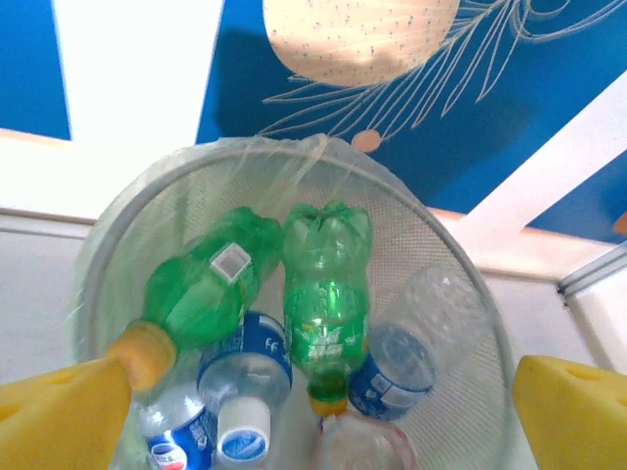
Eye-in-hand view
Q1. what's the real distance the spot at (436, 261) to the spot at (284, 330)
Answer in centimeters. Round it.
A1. about 13 cm

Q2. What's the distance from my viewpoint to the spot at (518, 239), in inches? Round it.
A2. about 27 in

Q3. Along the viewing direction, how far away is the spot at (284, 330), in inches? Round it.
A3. about 11 in

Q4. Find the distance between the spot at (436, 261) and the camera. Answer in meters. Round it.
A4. about 0.29 m

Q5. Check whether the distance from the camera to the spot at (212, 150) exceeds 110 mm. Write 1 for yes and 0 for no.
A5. 1

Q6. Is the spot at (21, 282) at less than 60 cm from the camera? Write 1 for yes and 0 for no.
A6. 1

